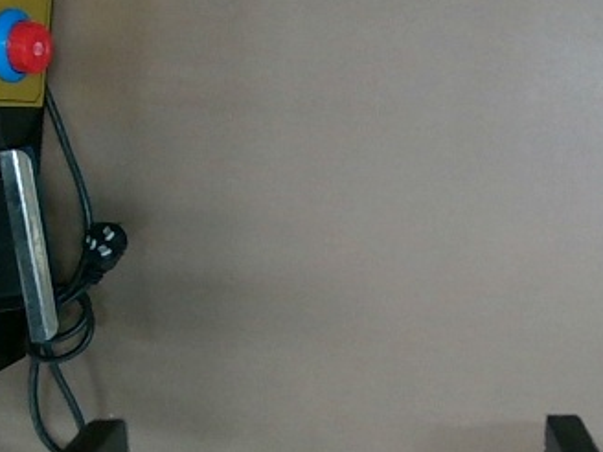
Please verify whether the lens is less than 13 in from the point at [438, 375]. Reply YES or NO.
NO.
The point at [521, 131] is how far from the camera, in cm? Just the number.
55.4
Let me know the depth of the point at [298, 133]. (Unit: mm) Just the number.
588
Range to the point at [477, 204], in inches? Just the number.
22.4
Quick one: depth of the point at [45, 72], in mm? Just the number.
594
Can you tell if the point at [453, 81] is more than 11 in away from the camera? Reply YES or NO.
YES.
